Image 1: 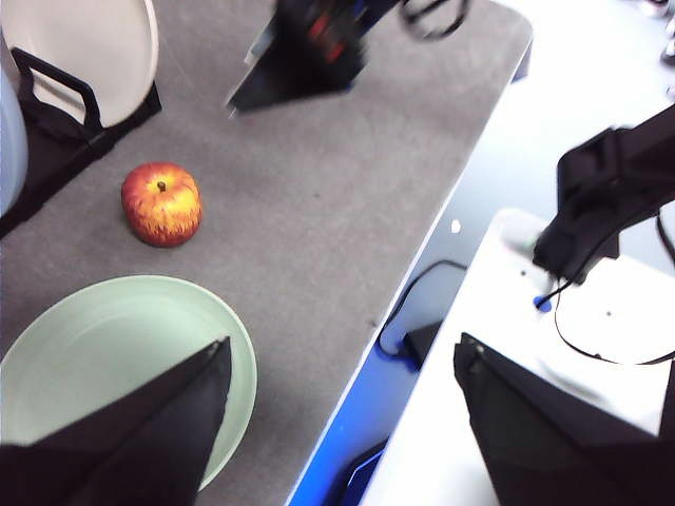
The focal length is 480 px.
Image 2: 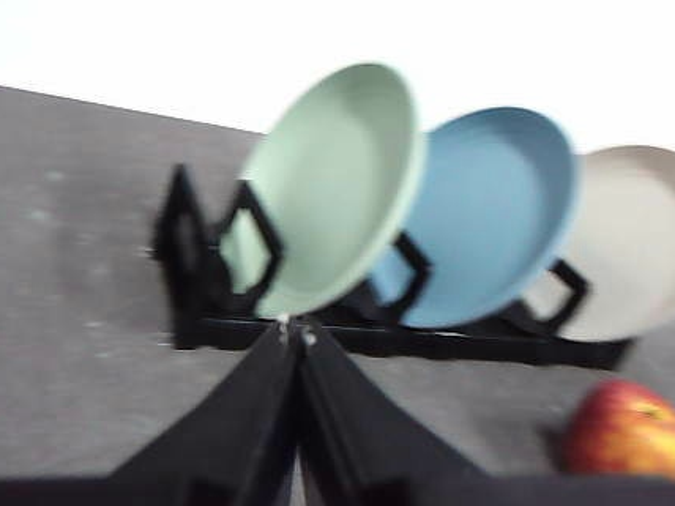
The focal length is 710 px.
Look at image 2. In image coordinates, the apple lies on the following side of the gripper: right.
